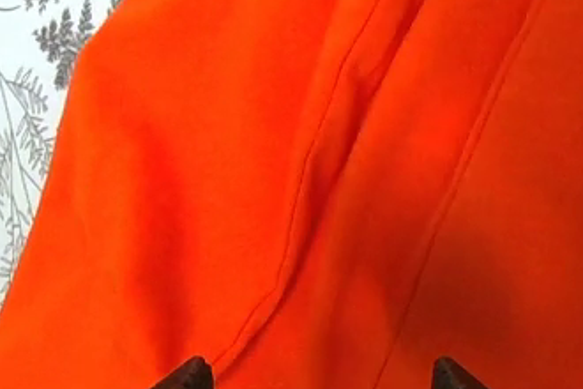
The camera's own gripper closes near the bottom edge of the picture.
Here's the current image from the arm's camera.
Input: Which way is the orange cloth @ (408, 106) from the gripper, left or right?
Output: For the orange cloth @ (408, 106), it's right.
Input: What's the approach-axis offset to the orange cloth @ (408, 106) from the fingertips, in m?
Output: Close to 0.068 meters.
